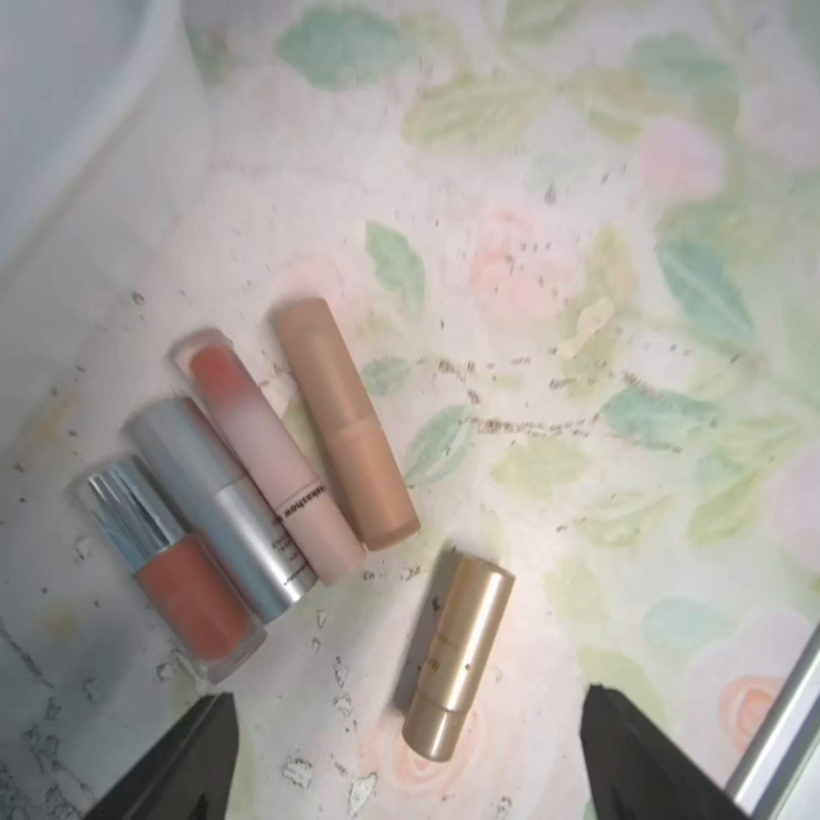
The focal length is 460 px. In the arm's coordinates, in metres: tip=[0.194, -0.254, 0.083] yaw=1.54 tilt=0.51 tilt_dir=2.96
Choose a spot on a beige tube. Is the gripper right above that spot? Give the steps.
Beige tube: at (384, 516)
Spot straight below the gripper: (392, 591)
Error right in the image: about -0.004 m
Error up in the image: about 0.028 m
Image right, in the arm's axes = (cos(yaw), sin(yaw)) = (cos(1.54), sin(1.54)) = (0.031, 1.000)
Image up, in the arm's axes = (-sin(yaw), cos(yaw)) = (-1.000, 0.031)
Move = error right * image right + error up * image up = -0.004 * (0.031, 1.000) + 0.028 * (-1.000, 0.031) = (-0.028, -0.003) m
Target = tip + move = (0.194, -0.254) + (-0.028, -0.003) = (0.166, -0.257) m
Length of the move = sqrt((-0.028)^2 + (-0.003)^2) = 0.028 m
Lined up (within 0.02 m)? 0.028 >= 0.02, so no
